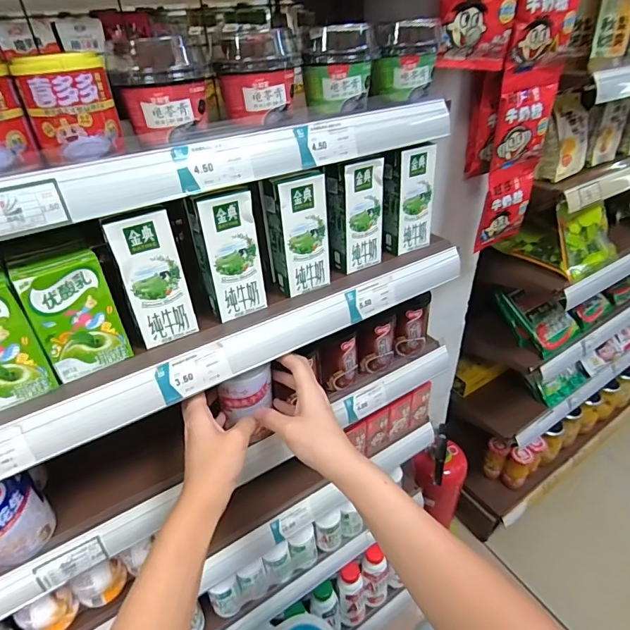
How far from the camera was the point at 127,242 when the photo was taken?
37.9 cm

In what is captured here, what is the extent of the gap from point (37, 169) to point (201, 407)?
252mm

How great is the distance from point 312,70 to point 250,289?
0.771 ft

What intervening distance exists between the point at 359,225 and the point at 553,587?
1367 millimetres

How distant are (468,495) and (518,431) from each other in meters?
0.273

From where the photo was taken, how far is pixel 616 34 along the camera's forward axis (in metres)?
0.637

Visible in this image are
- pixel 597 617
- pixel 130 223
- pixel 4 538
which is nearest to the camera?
pixel 130 223

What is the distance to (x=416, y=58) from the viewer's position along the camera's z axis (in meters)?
0.479

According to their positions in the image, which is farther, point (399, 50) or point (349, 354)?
point (349, 354)

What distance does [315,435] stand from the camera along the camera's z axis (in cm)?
43.2

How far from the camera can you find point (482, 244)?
724 mm

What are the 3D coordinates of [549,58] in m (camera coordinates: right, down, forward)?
(0.318, -0.347, 0.585)

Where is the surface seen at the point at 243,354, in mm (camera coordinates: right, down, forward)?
(-74, 41, 449)

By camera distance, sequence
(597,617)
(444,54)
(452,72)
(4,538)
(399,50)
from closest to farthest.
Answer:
(4,538) < (399,50) < (444,54) < (452,72) < (597,617)

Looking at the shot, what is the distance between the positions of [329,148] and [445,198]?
0.360 m

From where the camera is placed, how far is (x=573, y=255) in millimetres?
823

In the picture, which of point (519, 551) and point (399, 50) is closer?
point (399, 50)

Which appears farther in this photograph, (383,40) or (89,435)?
(383,40)

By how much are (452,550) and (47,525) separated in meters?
0.405

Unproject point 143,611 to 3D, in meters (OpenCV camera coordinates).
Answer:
(-0.125, 0.217, 0.315)

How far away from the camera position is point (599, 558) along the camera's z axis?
1274 millimetres

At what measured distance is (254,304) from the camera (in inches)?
18.60

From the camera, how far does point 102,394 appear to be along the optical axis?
389mm
